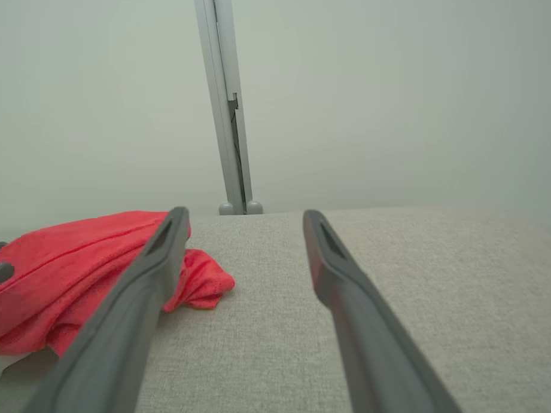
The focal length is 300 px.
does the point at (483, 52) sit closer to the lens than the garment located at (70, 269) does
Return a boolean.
False

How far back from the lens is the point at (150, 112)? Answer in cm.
That's 62.2 centimetres.

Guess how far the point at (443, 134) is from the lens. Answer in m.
The camera is 0.627 metres from the point at (443, 134).

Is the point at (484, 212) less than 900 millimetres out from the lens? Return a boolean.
True

